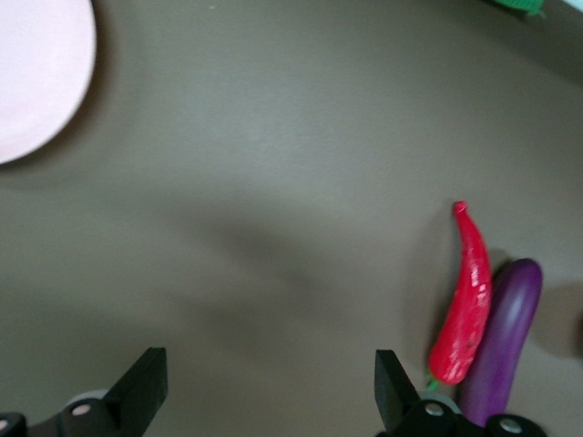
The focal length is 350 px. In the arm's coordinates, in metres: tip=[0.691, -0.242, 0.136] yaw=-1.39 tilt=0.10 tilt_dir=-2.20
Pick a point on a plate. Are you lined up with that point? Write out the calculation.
Plate: pixel (47, 35)
Spot straight below the gripper: (270, 268)
Offset right in the picture: about -0.161 m
Offset up in the picture: about 0.187 m
Picture right, in the arm's axes = (cos(yaw), sin(yaw)) = (cos(-1.39), sin(-1.39)) = (0.180, -0.984)
Picture up, in the arm's axes = (-sin(yaw), cos(yaw)) = (0.984, 0.180)
Move = offset right * picture right + offset up * picture up = -0.161 * (0.180, -0.984) + 0.187 * (0.984, 0.180) = (0.155, 0.192) m
New position = tip + move = (0.691, -0.242) + (0.155, 0.192) = (0.846, -0.050) m
Distance to move = sqrt(0.155^2 + 0.192^2) = 0.247 m
Lined up (within 0.02 m)? 0.247 >= 0.02, so no
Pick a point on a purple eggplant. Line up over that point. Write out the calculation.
Purple eggplant: pixel (485, 393)
Spot straight below the gripper: (270, 268)
Offset right in the picture: about 0.182 m
Offset up in the picture: about -0.112 m
Picture right, in the arm's axes = (cos(yaw), sin(yaw)) = (cos(-1.39), sin(-1.39)) = (0.180, -0.984)
Picture up, in the arm's axes = (-sin(yaw), cos(yaw)) = (0.984, 0.180)
Move = offset right * picture right + offset up * picture up = 0.182 * (0.180, -0.984) + (-0.112) * (0.984, 0.180) = (-0.077, -0.199) m
New position = tip + move = (0.691, -0.242) + (-0.077, -0.199) = (0.614, -0.441) m
Distance to move = sqrt((-0.077)^2 + (-0.199)^2) = 0.213 m
Lined up to begin with (within 0.02 m)? 0.213 >= 0.02, so no
